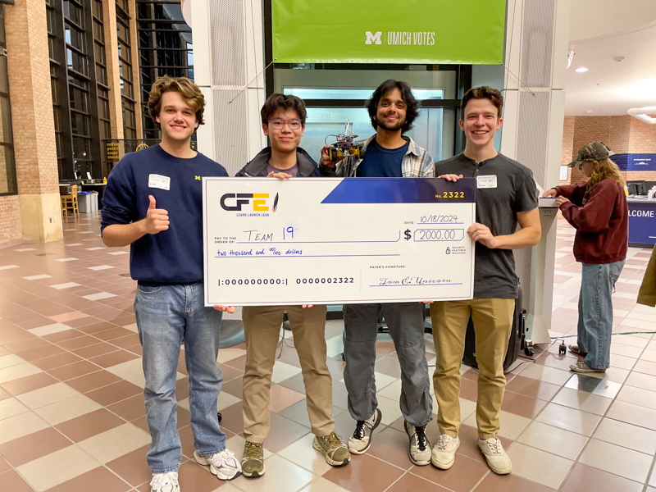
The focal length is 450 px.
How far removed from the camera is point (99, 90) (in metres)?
18.6

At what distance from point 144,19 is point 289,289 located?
89.9ft

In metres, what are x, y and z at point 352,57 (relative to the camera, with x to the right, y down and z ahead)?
(0.19, -1.51, 3.58)

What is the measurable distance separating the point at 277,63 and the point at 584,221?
9.17 ft

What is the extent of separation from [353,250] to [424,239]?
0.33 meters

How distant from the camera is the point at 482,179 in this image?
1983mm

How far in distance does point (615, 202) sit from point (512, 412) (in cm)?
155

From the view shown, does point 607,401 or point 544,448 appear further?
point 607,401

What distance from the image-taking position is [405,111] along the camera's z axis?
2.02 m

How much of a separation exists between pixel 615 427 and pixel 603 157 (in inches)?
66.4

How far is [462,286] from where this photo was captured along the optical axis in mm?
2020

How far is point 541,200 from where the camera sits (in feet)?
10.8

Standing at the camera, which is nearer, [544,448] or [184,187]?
[184,187]

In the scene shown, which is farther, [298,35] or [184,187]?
[298,35]

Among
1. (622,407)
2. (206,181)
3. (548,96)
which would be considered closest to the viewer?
(206,181)

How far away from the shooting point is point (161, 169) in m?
1.80

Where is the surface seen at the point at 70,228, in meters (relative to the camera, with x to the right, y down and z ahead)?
(-7.05, -0.48, 12.22)

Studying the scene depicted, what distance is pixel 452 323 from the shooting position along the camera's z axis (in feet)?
6.91

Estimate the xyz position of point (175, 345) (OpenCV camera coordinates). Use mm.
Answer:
(-648, 424, 1897)

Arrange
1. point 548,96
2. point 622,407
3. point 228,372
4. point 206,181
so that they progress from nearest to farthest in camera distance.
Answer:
point 206,181, point 622,407, point 228,372, point 548,96

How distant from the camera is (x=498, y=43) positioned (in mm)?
3639

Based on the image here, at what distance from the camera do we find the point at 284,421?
255 cm

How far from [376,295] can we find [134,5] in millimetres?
26096
